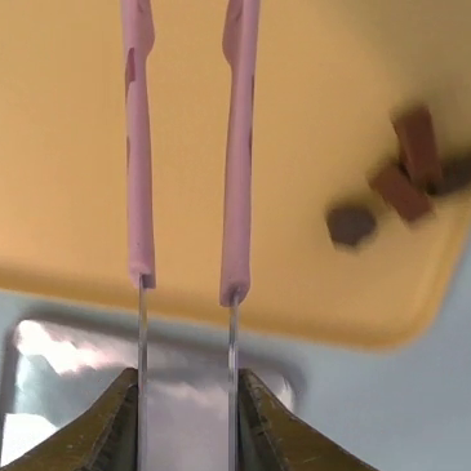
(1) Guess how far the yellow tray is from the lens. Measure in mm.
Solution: Looks like 284 millimeters.
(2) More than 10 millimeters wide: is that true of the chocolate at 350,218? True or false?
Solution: true
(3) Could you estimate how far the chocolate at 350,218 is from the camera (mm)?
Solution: 299 millimeters or so.
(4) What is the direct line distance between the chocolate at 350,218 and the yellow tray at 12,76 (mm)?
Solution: Roughly 192 millimeters in a straight line.
